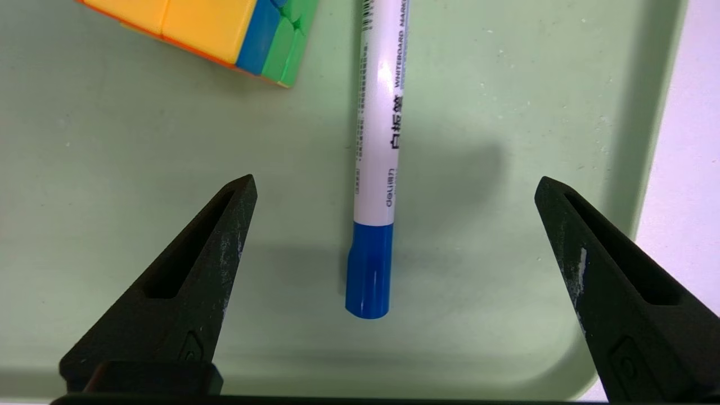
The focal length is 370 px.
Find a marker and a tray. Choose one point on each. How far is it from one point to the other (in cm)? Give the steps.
Marker: pixel (383, 35), depth ≈ 12.4 cm
Tray: pixel (136, 125), depth ≈ 14.1 cm
Difference across the image ≈ 9.9 cm
Depth difference = 14.1 - 12.4 = 1.7 cm
Straight-line distance = sqrt(difference across the image^2 + depth difference^2) = sqrt(9.9^2 + 1.7^2) = 10.0 cm
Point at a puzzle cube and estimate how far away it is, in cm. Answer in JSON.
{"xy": [243, 32], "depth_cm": 8.2}
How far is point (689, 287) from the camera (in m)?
0.161
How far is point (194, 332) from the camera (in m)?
0.074
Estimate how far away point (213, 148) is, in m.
0.144
